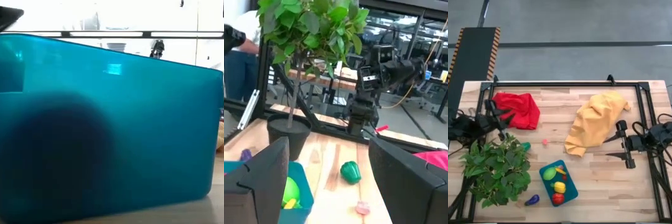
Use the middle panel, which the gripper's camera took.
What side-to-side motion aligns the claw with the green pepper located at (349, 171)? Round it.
Around 7 cm right.

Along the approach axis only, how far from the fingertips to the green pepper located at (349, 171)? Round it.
I'd say 32 cm.

